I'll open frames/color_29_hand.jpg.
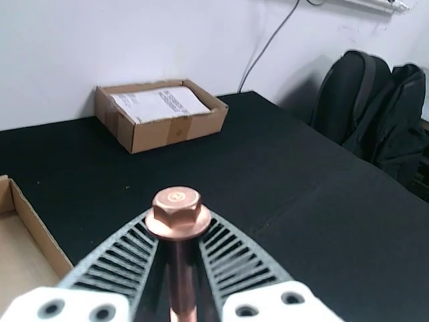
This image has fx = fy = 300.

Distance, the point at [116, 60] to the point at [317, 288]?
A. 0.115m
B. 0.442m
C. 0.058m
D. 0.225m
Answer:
B
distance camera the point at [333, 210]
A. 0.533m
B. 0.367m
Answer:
A
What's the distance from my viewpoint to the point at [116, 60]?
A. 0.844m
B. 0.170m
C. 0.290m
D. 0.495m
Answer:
D
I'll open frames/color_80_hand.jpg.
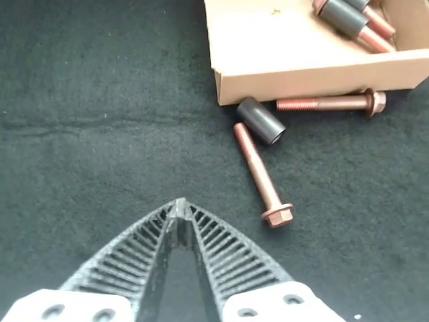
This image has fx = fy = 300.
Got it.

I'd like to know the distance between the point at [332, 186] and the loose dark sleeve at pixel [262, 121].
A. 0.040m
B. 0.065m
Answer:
B
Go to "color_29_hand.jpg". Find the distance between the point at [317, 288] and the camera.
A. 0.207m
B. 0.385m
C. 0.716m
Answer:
B
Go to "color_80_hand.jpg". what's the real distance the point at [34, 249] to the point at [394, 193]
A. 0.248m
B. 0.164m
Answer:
A
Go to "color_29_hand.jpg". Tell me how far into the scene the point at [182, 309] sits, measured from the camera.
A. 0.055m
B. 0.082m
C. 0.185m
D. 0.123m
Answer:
D
